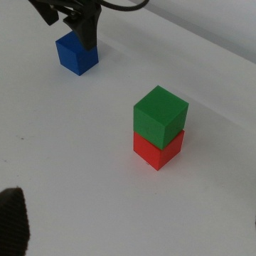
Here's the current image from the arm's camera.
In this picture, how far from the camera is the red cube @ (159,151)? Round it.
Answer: ~41 cm
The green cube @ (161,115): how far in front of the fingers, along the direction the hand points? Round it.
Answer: ~26 cm
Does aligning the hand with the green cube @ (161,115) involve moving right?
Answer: yes
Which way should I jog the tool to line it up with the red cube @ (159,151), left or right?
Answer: right
